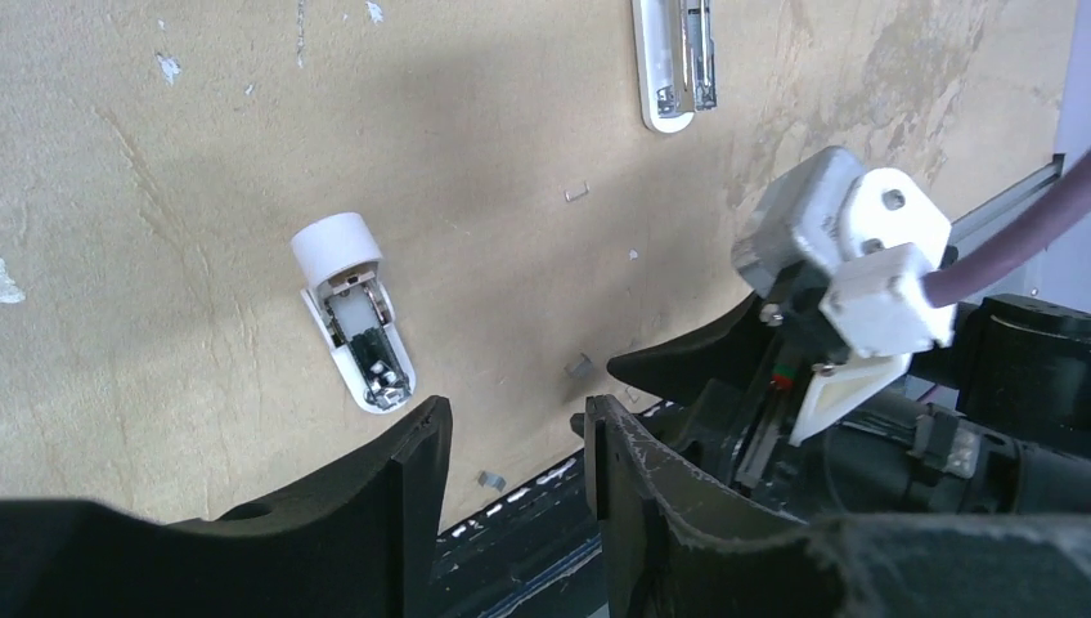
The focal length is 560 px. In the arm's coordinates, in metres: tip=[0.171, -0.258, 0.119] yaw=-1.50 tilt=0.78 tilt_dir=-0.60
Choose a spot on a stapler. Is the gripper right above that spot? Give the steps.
Stapler: pixel (358, 321)
Spot straight below the gripper: (401, 318)
Offset right in the image ≈ -0.023 m
Offset up in the image ≈ 0.007 m
Image right, in the arm's axes = (cos(yaw), sin(yaw)) = (cos(-1.50), sin(-1.50)) = (0.071, -0.997)
Image up, in the arm's axes = (-sin(yaw), cos(yaw)) = (0.997, 0.071)
Move = offset right × image right + offset up × image up = -0.023 × (0.071, -0.997) + 0.007 × (0.997, 0.071) = (0.005, 0.023) m
Goal = tip + move = (0.171, -0.258) + (0.005, 0.023) = (0.176, -0.235) m
Distance to move = √(0.005² + 0.023²) = 0.024 m
Lined up (within 0.02 m)? 0.024 ≥ 0.02, so no
